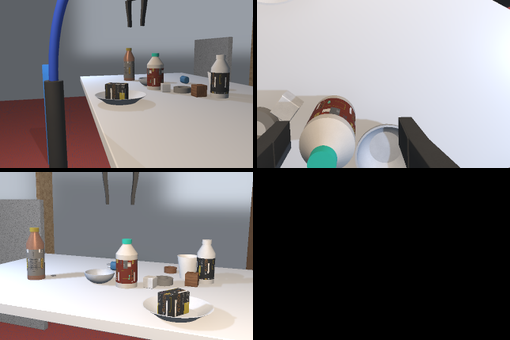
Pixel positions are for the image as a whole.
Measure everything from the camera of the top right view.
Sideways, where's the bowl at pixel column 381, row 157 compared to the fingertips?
Just about 46 mm right.
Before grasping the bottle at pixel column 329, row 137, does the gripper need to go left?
yes
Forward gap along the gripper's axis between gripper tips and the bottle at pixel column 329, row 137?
127 mm forward.
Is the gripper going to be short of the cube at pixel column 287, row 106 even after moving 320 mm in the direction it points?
no
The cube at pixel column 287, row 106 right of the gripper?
no
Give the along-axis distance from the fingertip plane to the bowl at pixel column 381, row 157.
Still 244 mm.
